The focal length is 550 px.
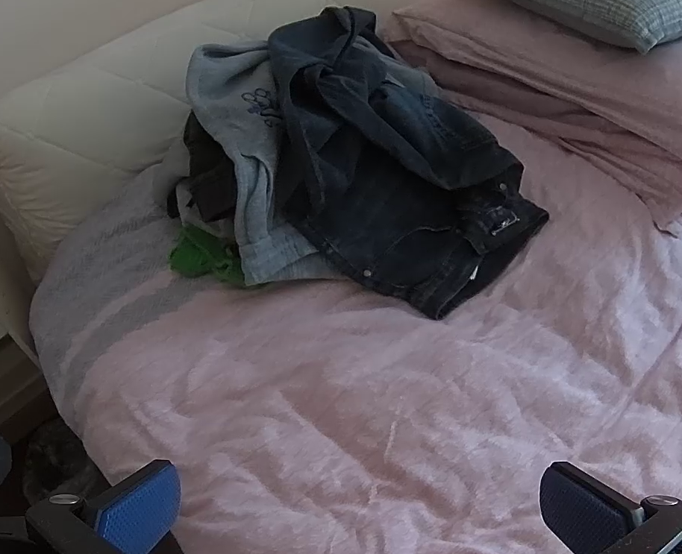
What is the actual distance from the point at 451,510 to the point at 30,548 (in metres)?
0.437

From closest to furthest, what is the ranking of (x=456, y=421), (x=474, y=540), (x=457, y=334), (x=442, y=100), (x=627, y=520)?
(x=627, y=520)
(x=474, y=540)
(x=456, y=421)
(x=457, y=334)
(x=442, y=100)

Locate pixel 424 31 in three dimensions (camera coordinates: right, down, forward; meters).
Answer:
(0.156, -0.476, 0.986)

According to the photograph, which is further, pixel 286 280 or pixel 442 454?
pixel 286 280

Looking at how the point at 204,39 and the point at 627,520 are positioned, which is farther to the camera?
the point at 204,39

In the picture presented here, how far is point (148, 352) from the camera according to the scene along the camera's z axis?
650 mm

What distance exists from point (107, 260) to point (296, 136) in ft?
1.326

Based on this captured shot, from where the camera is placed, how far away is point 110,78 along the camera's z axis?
2.968 feet

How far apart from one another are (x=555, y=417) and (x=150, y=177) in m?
0.762

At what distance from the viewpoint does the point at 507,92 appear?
87.6 centimetres

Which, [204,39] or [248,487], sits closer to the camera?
[248,487]

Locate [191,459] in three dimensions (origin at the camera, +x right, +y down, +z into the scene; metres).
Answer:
(-0.155, 0.185, 0.532)

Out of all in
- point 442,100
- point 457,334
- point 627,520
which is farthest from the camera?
point 442,100

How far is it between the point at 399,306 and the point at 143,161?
579 millimetres

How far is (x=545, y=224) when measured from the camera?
2.310ft

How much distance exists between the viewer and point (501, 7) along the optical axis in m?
0.892

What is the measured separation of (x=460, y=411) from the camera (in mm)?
522

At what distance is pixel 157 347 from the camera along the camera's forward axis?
654 mm

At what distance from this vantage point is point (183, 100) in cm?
96.6

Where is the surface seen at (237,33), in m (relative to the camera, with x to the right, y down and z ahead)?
(-0.203, -0.480, 1.001)

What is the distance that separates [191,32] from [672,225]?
89.7cm

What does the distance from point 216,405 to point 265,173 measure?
0.258 meters

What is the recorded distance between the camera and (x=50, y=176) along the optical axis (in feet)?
2.913
